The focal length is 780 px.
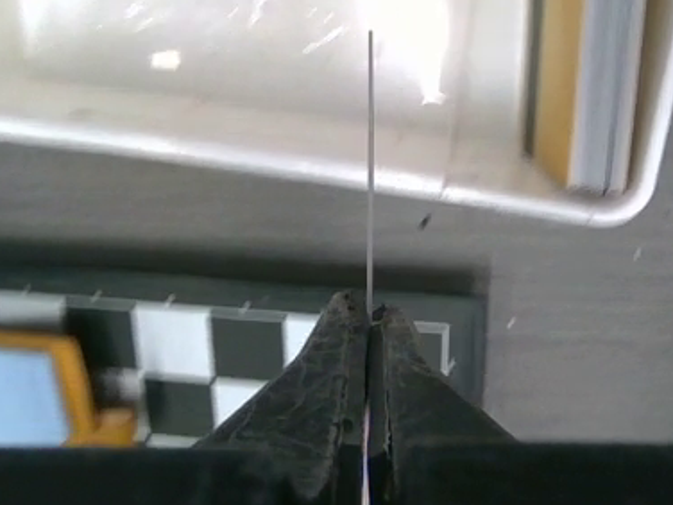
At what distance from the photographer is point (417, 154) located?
0.291 meters

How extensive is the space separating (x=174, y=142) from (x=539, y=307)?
172 mm

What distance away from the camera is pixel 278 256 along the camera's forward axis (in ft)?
1.171

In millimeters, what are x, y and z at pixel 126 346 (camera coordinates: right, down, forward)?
(-97, 43, 368)

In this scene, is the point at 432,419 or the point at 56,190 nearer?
the point at 432,419

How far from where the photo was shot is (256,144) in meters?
0.289

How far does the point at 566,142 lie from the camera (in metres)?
0.272

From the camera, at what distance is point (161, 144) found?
0.924 ft

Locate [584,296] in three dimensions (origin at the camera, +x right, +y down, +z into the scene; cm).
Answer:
(10.9, 1.9, 33.4)

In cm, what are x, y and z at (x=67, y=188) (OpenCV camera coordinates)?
(-12.4, -3.0, 36.6)

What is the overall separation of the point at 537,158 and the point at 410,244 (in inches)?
2.85

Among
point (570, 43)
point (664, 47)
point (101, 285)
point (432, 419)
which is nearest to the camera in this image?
point (432, 419)

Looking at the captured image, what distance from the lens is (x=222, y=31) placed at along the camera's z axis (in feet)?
1.049

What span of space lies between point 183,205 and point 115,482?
0.329 meters

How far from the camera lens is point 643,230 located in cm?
31.8

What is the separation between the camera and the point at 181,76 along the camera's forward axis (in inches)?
12.99

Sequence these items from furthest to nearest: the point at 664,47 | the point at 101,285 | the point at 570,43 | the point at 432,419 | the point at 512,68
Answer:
the point at 101,285, the point at 512,68, the point at 570,43, the point at 664,47, the point at 432,419

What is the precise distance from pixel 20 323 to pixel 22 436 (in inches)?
2.10

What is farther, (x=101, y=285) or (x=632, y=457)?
(x=101, y=285)

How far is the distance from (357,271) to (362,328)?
9.09 inches

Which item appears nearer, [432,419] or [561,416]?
[432,419]

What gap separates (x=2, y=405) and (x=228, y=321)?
118 mm

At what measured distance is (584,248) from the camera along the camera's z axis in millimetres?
326
